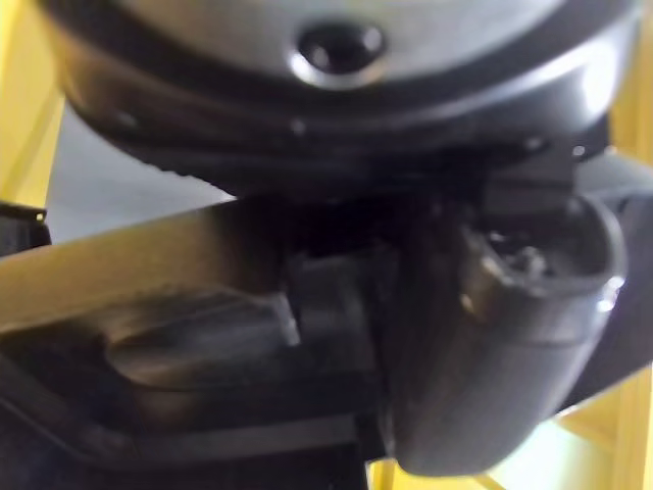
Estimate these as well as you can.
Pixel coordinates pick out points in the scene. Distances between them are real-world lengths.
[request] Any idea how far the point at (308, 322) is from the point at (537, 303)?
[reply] approximately 4.4 centimeters
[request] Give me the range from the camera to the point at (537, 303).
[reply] approximately 4.6 centimeters
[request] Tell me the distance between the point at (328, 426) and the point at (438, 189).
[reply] approximately 6.7 centimeters
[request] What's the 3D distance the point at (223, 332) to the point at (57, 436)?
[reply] approximately 5.5 centimeters
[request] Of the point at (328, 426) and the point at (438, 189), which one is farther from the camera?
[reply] the point at (328, 426)
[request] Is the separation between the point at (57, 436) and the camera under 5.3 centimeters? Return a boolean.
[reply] false
